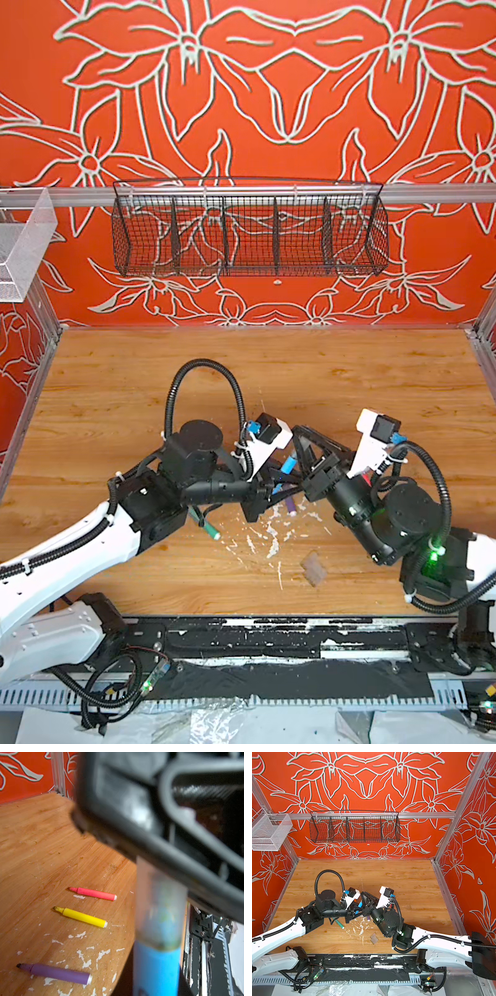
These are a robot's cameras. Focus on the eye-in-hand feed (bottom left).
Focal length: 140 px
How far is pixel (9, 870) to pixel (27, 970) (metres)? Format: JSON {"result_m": 0.231}
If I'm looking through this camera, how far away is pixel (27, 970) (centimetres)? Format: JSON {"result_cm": 26.9}
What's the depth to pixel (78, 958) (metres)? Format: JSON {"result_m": 0.293}
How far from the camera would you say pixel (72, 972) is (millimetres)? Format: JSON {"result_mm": 269}
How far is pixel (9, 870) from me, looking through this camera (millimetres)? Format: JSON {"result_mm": 393}
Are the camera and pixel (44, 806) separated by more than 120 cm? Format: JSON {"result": false}
